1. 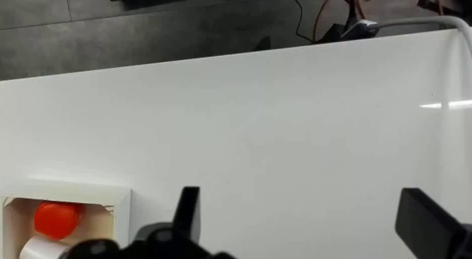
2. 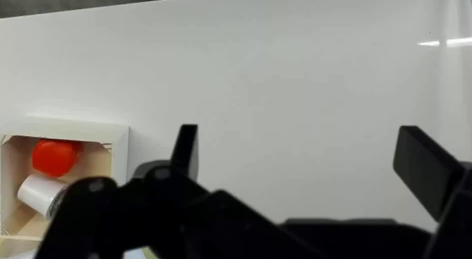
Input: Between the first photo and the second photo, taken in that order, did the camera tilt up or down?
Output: Down.
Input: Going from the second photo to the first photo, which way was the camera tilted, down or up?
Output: Up.
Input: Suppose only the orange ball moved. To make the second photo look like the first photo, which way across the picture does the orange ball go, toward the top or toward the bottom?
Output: Toward the bottom.
